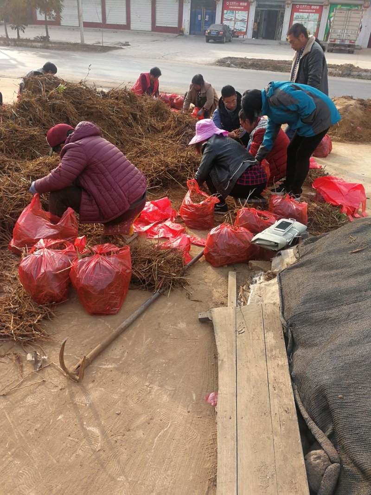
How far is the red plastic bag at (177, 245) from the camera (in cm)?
370.7
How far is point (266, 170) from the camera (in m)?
4.711
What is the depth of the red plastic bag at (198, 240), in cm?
393.8
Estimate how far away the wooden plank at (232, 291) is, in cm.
321.5
